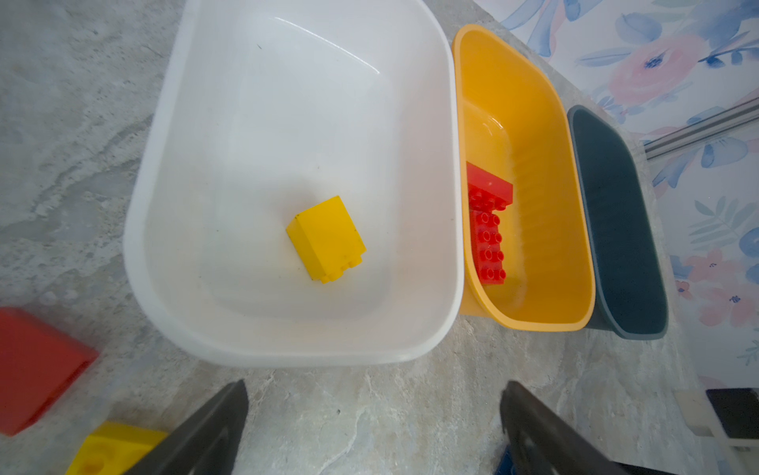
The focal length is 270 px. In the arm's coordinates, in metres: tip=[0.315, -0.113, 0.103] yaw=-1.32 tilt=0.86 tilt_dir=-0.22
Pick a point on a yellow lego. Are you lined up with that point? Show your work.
Yellow lego: pixel (324, 238)
Spot straight below the gripper: (305, 365)
Error right in the image ≈ -0.002 m
Error up in the image ≈ 0.070 m
Image right, in the arm's axes = (cos(yaw), sin(yaw)) = (cos(-1.32), sin(-1.32)) = (0.248, -0.969)
Image up, in the arm's axes = (-sin(yaw), cos(yaw)) = (0.969, 0.248)
Move = error right × image right + error up × image up = -0.002 × (0.248, -0.969) + 0.070 × (0.969, 0.248) = (0.067, 0.019) m
Goal = tip + move = (0.315, -0.113) + (0.067, 0.019) = (0.382, -0.094) m
Length of the move = √(0.067² + 0.019²) = 0.070 m
Lined up (within 0.02 m)? 0.070 ≥ 0.02, so no
